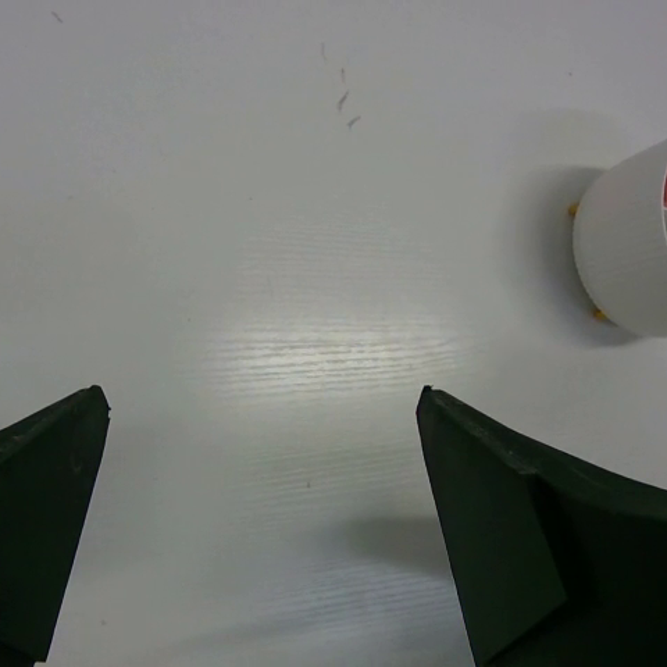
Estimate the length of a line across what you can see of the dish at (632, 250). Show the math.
True size ≈ 13.3 cm
Edge pixels: (648, 147), (648, 335)
Size in pixels = 335 − 147 = 188 px
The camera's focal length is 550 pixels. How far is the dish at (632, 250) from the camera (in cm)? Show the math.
Depth = focal length × true size ÷ size in pixels = 550 × 13.3 ÷ 188 = 38.9 cm
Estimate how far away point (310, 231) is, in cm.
38.0
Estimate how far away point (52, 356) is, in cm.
32.5
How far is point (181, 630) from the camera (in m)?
0.33
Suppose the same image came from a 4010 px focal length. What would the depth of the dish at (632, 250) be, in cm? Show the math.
Depth = focal length × true size ÷ size in pixels = 4010 × 13.3 ÷ 188 = 283.7 cm
